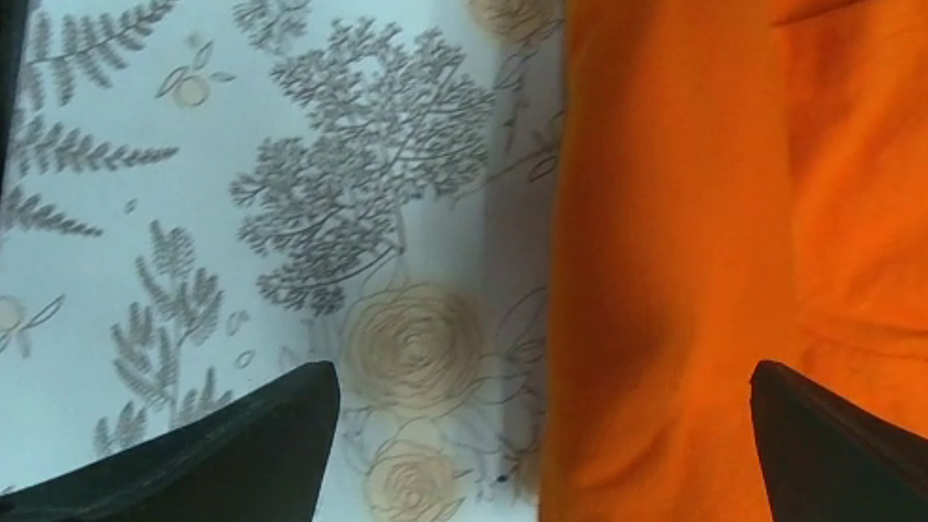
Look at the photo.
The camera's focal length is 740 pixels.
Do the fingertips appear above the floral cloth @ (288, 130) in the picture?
no
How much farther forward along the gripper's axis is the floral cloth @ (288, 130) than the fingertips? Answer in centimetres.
approximately 7.6 cm
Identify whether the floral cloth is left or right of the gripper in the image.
left
